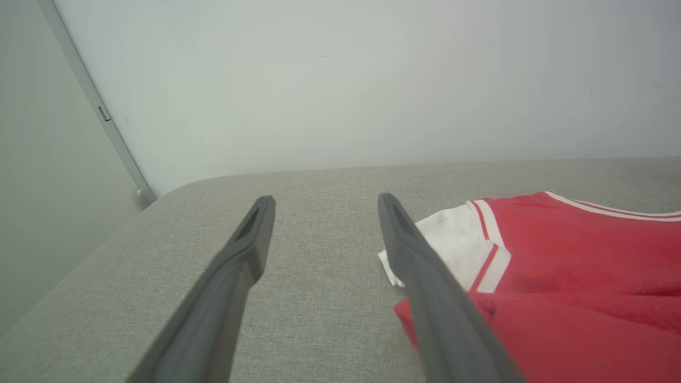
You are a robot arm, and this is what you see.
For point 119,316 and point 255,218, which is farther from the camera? point 119,316
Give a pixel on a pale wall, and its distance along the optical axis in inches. 346,80, 21 inches
